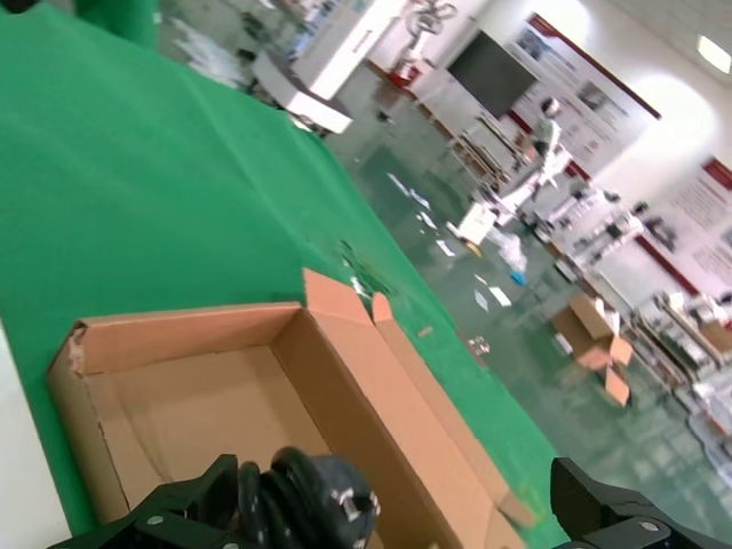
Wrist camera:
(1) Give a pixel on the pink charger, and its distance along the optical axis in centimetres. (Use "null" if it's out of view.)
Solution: null
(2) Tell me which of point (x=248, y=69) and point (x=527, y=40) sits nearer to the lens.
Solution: It's point (x=248, y=69).
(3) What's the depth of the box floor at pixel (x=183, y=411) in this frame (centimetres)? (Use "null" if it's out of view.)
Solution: Looks like 29 cm.
